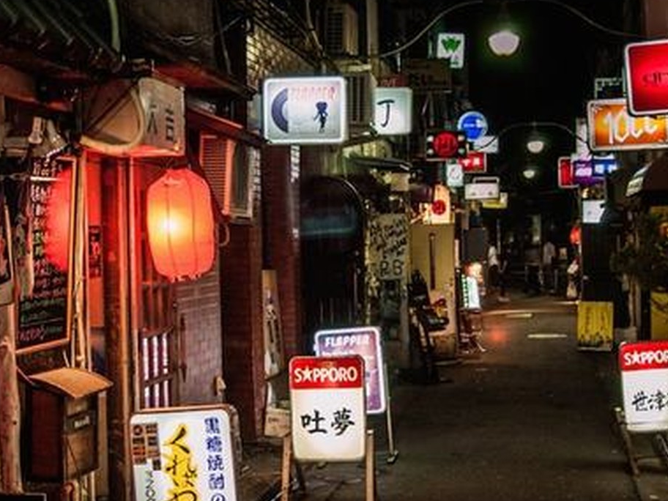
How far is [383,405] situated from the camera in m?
13.1

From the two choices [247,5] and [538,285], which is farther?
[538,285]

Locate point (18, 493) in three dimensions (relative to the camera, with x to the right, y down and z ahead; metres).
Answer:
(-2.27, 1.75, 7.17)

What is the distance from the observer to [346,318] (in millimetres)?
18638

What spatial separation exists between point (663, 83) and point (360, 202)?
6038 mm

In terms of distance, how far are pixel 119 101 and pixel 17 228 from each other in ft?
5.11

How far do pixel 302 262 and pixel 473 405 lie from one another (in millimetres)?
4448

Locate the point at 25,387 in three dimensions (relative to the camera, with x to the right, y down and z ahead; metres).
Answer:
(-2.61, 1.15, 8.43)

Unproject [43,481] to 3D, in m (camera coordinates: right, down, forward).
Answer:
(-2.42, 1.93, 8.31)

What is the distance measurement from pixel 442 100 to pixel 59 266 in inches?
1206

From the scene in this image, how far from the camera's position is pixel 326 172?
1951 centimetres

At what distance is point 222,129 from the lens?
1219 centimetres

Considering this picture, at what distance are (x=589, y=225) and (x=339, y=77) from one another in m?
20.3

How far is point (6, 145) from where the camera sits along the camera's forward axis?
26.9ft

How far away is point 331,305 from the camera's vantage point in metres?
18.0

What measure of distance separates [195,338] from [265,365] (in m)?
2.82

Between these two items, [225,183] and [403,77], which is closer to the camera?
[225,183]

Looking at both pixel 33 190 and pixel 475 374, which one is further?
pixel 475 374

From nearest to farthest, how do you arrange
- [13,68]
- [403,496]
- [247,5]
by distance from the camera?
[13,68], [403,496], [247,5]

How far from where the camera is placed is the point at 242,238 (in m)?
14.9

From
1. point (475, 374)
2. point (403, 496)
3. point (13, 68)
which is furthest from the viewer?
point (475, 374)

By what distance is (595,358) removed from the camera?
83.7 feet

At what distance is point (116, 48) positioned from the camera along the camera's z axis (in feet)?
30.3
